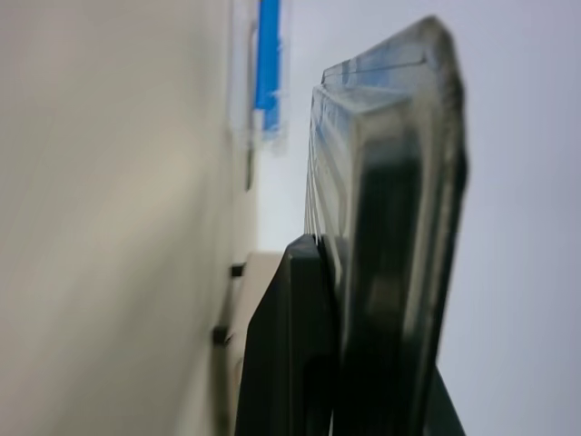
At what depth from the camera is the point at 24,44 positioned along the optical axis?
65 millimetres

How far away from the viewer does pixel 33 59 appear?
2.66 inches

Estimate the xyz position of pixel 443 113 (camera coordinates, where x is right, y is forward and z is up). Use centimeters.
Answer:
(2.8, 6.4, 1.9)

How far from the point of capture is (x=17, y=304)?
0.222 ft

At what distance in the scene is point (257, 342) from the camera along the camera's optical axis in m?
0.06

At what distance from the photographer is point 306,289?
6.7 cm

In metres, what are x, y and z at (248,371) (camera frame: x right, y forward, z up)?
(-0.007, 0.060, -0.026)

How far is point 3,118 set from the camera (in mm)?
61

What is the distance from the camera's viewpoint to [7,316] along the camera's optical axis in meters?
0.07

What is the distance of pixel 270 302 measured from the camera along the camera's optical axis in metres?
0.07

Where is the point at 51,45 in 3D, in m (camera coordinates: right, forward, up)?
(-0.049, 0.072, 0.036)

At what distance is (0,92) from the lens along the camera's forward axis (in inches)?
2.39
